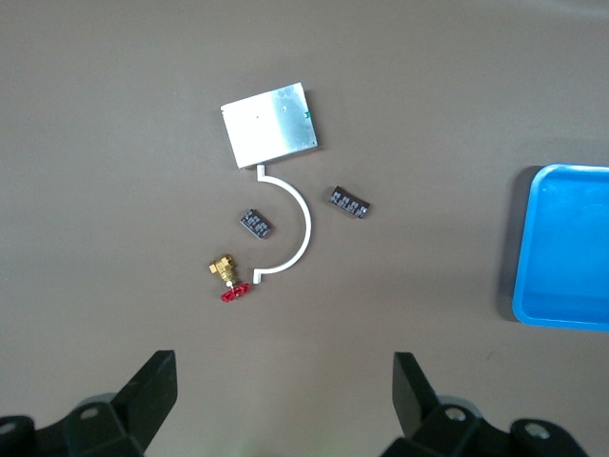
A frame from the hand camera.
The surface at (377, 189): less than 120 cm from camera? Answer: yep
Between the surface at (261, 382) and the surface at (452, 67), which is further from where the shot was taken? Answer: surface at (261, 382)
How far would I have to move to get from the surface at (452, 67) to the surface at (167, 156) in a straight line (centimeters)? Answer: 48.6
